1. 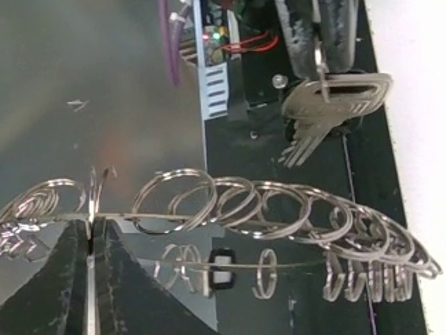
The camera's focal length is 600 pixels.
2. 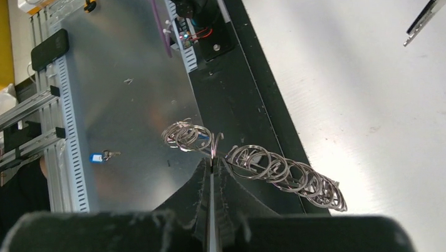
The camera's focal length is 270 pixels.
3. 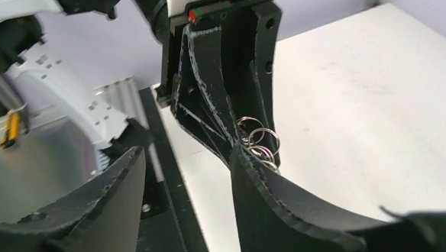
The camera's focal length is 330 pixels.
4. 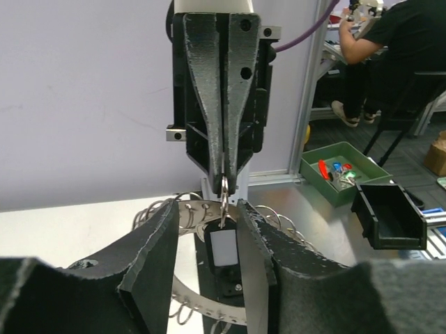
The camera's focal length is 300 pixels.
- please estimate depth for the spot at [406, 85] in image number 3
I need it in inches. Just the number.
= 29.3
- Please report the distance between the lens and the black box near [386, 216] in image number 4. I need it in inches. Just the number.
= 32.1
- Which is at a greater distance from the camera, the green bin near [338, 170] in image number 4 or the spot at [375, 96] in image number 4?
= spot at [375, 96] in image number 4
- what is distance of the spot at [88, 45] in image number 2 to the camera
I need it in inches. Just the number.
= 28.5
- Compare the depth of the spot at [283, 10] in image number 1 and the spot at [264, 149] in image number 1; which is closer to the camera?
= spot at [283, 10] in image number 1
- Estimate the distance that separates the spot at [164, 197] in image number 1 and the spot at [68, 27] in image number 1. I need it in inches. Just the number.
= 10.4
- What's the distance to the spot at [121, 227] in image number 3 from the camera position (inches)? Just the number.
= 3.7
